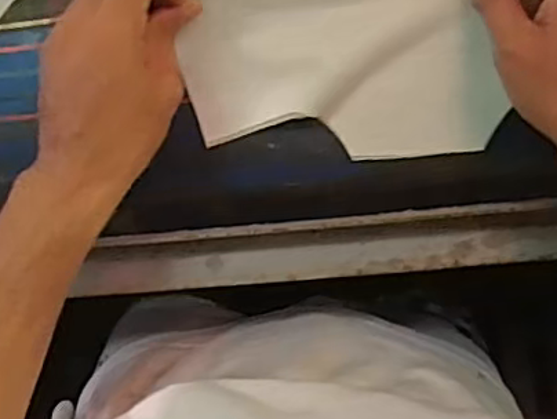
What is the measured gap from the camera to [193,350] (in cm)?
58.8

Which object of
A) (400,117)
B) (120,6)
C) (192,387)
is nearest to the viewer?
(120,6)

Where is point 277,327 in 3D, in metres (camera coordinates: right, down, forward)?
(-0.001, 0.093, 0.612)

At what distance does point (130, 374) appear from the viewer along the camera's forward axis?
1.912 ft

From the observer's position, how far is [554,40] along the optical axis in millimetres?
416

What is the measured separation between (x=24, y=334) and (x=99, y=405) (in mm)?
168

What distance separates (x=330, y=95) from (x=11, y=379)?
25.3cm

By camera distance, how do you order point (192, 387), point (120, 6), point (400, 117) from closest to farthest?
point (120, 6)
point (192, 387)
point (400, 117)

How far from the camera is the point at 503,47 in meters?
0.431

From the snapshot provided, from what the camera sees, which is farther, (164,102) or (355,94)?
(355,94)

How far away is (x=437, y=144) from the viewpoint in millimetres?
498

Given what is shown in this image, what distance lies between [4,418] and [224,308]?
388 millimetres

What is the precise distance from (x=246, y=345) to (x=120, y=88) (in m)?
0.252

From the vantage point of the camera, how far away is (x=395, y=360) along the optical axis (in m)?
0.572

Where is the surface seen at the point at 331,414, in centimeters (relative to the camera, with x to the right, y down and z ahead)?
(2.8, 11.1, 42.4)

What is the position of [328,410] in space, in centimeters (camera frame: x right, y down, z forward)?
(2.7, 11.0, 42.8)

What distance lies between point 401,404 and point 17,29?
34.1 cm

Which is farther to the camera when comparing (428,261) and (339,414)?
(428,261)

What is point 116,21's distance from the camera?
40.1cm

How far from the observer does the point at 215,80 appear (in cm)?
48.4

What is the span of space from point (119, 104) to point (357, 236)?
0.184 meters

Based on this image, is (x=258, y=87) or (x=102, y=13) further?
(x=258, y=87)

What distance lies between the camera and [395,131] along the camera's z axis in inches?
19.62
